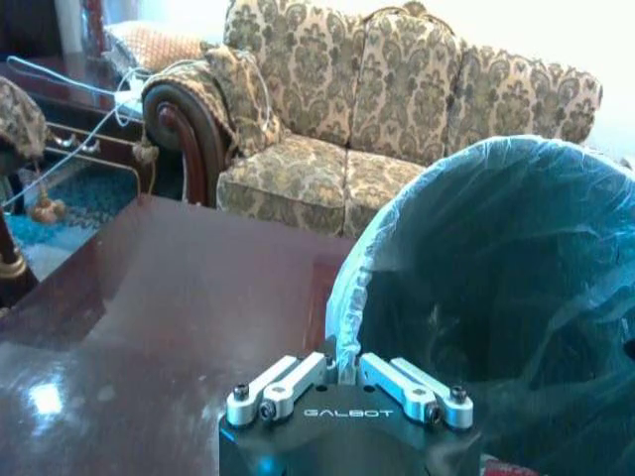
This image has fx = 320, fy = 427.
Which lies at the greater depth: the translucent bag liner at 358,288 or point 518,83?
point 518,83
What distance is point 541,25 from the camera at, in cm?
Point 541,25 sits about 185.2 centimeters away.
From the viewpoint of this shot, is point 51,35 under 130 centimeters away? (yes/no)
no
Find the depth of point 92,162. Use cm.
About 145.1 centimeters.
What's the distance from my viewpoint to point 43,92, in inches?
Somewhere near 55.1 inches.
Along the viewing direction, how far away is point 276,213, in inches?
The depth is 51.5 inches.
